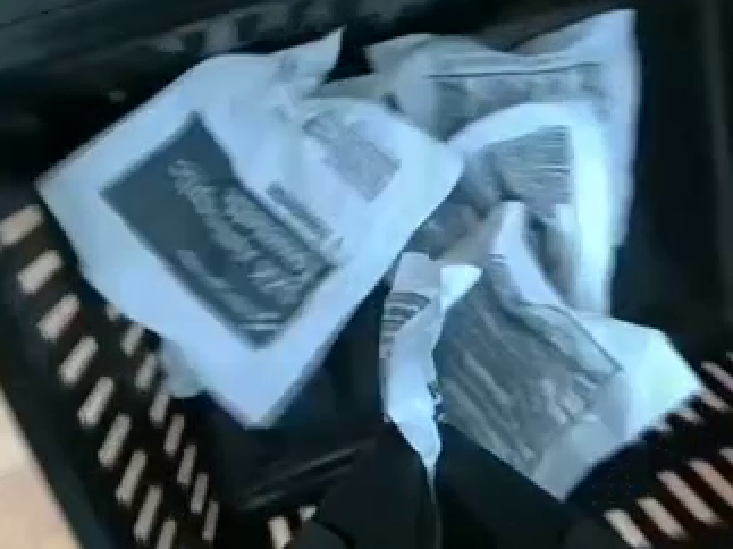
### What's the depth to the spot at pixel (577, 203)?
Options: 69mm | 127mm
127mm

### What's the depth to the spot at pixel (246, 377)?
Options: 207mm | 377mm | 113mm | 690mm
113mm

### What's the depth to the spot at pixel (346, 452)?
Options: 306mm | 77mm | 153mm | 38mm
153mm

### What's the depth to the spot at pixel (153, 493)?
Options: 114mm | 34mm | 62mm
114mm

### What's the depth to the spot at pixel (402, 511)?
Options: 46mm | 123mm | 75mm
75mm

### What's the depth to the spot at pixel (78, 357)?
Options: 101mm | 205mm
101mm

